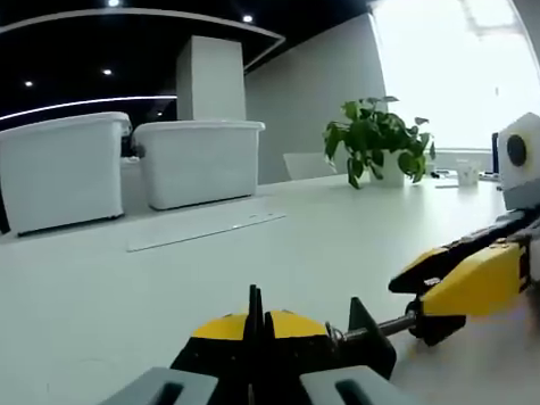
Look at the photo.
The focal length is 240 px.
1. Distance from the threaded rod at (388,327) to the surface at (349,79)? Tell me briefly.
Roughly 295.8 centimeters.
2. Taking depth into account, what's the distance between the potted plant at (379,135) and the clamp fixture at (366,336)? Tell me briefly.
I get 76.5 centimeters.
3. How much more remote from the camera is the surface at (158,151) than the flat pale strip at (207,229)? Tell me briefly.
17.0 centimeters farther.
